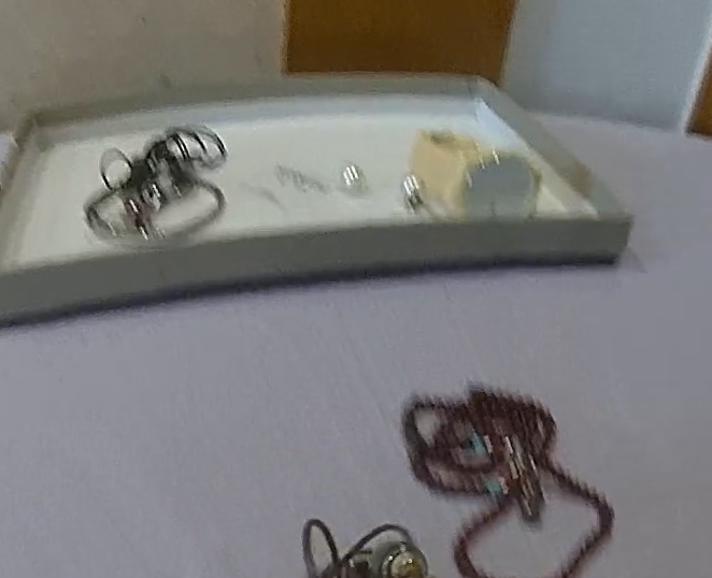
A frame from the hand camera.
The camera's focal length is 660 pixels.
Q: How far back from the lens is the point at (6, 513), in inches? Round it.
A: Its depth is about 7in.
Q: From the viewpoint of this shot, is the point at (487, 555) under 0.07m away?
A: No.
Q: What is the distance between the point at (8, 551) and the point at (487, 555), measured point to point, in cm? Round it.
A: About 14cm apart.
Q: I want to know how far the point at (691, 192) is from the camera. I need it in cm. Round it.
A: The depth is 41cm.
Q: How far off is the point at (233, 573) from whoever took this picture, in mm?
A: About 165mm from the camera.
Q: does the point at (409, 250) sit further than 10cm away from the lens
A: Yes.
